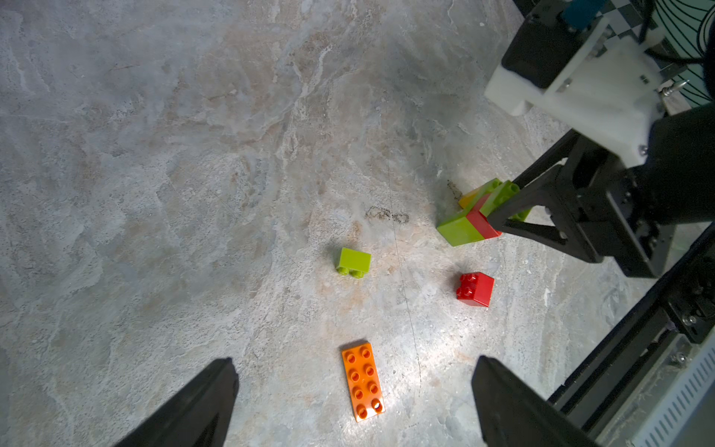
The approach-axis offset between the TCP and the small lime green brick at x=353, y=264 is one hundred fifty-three millimetres.
For the fingers to line up with the small lime green brick at x=353, y=264, the hand should shift one millimetre right.
